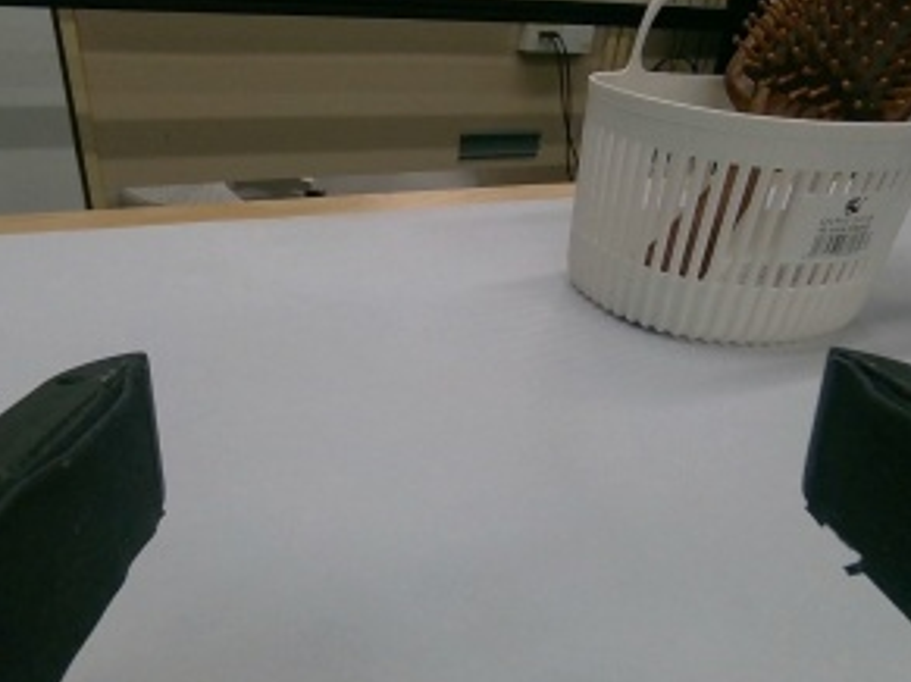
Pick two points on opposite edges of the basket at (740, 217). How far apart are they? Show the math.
Real size ≈ 14.7 cm
Opposite edges: (588, 89), (891, 240)
Size in the image = √((891 − 588)² + (240 − 89)²) = 339 px
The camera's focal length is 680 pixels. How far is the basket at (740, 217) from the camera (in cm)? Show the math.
Distance = focal length × real size / size in the image = 680 × 14.7 / 339 = 29.5 cm
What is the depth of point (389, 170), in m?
1.55
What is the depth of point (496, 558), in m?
0.19
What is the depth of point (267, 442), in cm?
23.0
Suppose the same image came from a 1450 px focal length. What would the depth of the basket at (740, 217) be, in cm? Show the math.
Distance = focal length × real size / size in the image = 1450 × 14.7 / 339 = 62.9 cm
